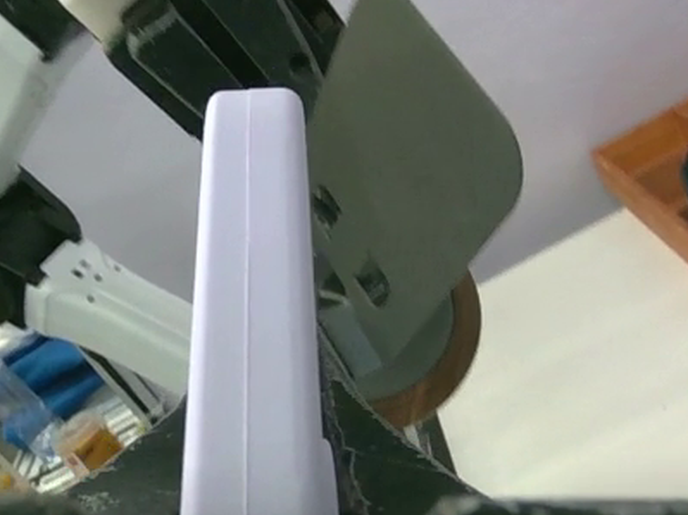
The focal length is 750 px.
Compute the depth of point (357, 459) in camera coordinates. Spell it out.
nine centimetres
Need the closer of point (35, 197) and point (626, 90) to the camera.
point (35, 197)
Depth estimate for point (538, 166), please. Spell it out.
eighty centimetres
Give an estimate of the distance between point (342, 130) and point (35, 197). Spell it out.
thirty-eight centimetres
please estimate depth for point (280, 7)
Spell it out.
twenty-five centimetres
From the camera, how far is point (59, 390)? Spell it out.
one hundred five centimetres
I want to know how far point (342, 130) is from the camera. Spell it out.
twenty-one centimetres
